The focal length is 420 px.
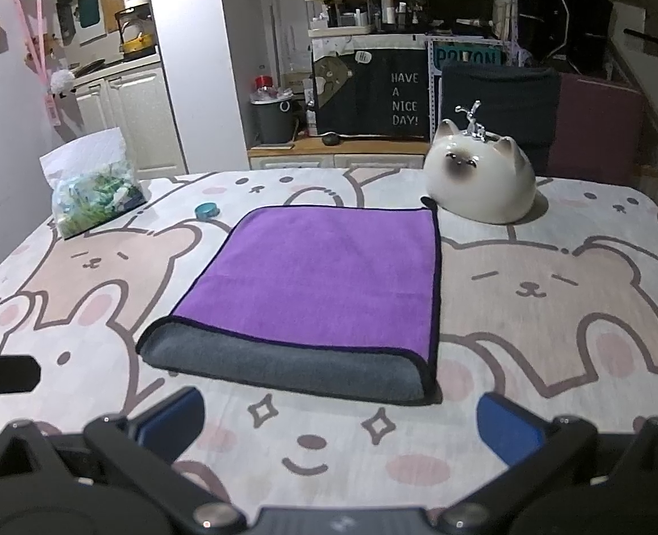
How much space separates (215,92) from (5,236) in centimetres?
152.3

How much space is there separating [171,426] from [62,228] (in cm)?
70.4

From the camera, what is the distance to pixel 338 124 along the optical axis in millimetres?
2224

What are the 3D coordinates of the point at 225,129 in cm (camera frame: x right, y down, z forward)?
(-58.5, -78.3, 225.3)

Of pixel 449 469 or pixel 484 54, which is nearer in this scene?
pixel 449 469

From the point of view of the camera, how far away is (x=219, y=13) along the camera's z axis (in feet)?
6.064

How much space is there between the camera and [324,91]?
6.993 ft

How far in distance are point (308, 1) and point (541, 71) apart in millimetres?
1342

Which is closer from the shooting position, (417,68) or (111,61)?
(417,68)

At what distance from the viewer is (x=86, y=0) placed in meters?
2.260

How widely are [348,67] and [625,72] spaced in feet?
4.710

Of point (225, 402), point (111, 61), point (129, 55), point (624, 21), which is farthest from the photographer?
point (111, 61)

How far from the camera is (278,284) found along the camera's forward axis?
483 millimetres

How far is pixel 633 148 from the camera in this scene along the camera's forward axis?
159.1 centimetres

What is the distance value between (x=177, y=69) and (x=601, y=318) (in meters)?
2.342

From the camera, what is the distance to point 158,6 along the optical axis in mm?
1854

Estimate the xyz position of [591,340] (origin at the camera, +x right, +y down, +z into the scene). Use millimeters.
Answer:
(266, 71, 365)

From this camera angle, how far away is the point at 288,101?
2.224 m

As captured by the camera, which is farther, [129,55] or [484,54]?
[129,55]

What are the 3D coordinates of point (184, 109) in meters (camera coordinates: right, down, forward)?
(-0.830, -0.915, 2.215)

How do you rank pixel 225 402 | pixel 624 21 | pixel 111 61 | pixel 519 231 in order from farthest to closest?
pixel 111 61, pixel 624 21, pixel 519 231, pixel 225 402

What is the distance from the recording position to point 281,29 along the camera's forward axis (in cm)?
226.3

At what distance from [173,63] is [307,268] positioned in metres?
2.109
